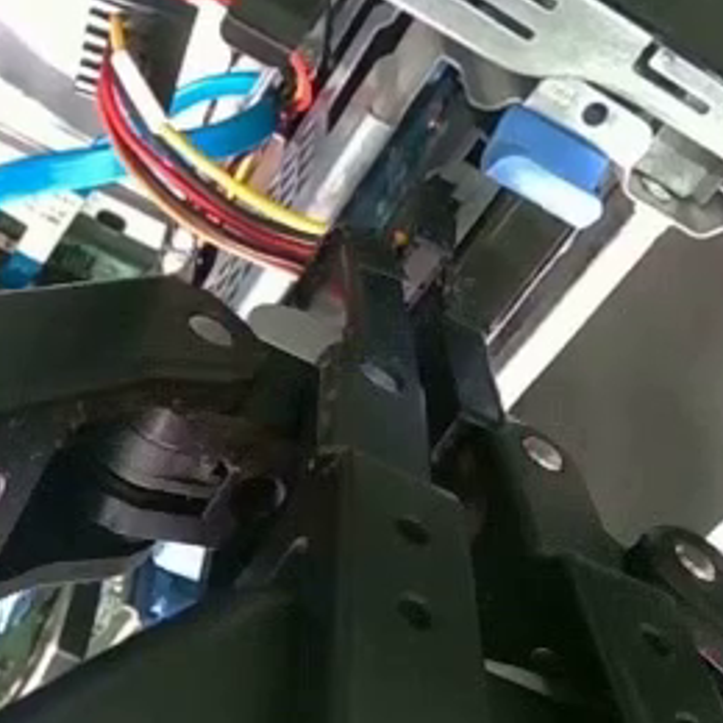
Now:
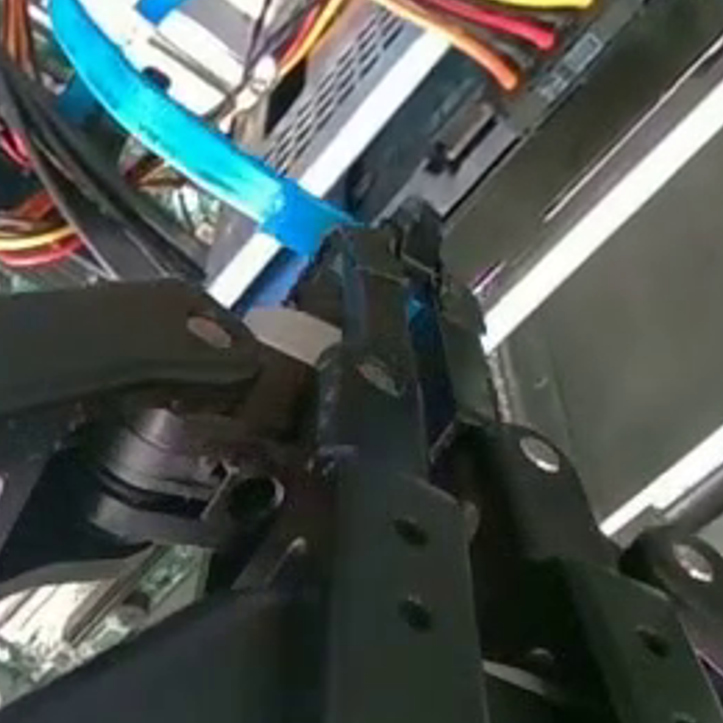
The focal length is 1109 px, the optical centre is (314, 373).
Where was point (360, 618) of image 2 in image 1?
on the gripper
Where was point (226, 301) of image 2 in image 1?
hidden
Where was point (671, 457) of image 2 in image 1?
hidden
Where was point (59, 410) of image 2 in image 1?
on the gripper
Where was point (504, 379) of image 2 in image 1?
hidden
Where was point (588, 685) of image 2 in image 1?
on the gripper
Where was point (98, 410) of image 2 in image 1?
on the gripper
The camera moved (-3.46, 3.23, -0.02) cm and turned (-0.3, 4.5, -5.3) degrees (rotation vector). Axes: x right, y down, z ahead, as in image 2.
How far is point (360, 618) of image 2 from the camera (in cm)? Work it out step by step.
In image 1: it moves with the camera, so can't triangulate
Estimated depth ≈ 7.8 cm
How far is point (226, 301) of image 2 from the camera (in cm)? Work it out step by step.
In image 1: hidden, so can't triangulate
Estimated depth ≈ 19.5 cm
